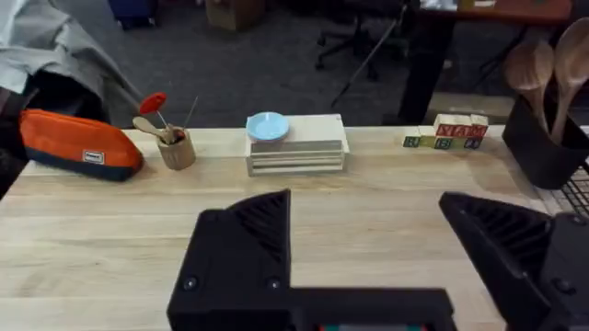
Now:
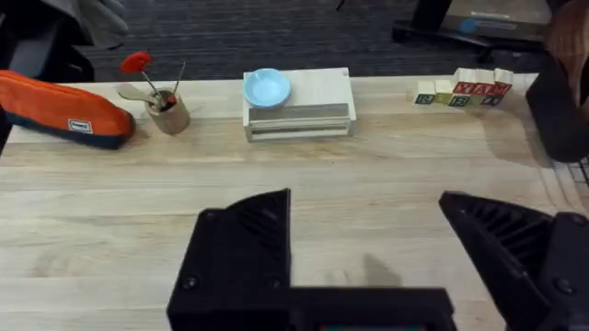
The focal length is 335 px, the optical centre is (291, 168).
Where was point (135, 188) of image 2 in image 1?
[136, 214]
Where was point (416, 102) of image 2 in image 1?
[404, 145]
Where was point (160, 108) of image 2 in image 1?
[170, 142]
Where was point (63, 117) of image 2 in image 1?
[80, 148]
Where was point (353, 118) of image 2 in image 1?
[347, 151]
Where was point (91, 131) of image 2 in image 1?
[103, 161]
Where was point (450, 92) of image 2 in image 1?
[433, 135]
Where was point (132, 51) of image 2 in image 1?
hidden
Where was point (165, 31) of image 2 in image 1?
[175, 122]
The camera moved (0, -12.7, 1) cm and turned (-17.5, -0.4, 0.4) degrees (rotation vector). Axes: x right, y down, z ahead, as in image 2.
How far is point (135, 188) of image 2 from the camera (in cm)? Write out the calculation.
Same point in image 1: (136, 214)
Lens distortion: small
With the camera's turn undone = (136, 214) rotated by (17.5, 0.4, -0.4) degrees = (138, 112)
Parallax in y = 112 − 188 = -76 px
Pixels from centre = 112 − 168 = -56 px
Depth = (focal length × move down − pixels from centre × move ahead) ÷ parallax = (335 × (-12.7) − (-56) × 1) ÷ (-76) = (-4254.5 − (-56)) ÷ (-76) = -4198.5 ÷ (-76) = 55.2 cm
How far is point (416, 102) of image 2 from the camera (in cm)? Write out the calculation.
Same point in image 1: (404, 145)
Lens distortion: small
With the camera's turn undone = (404, 145) rotated by (17.5, 0.4, -0.4) degrees = (414, 35)
Parallax in y = 35 − 102 = -67 px
Pixels from centre = 35 − 168 = -133 px
Depth = (focal length × move down − pixels from centre × move ahead) ÷ parallax = (335 × (-12.7) − (-133) × 1) ÷ (-67) = (-4254.5 − (-133)) ÷ (-67) = -4121.5 ÷ (-67) = 61.5 cm
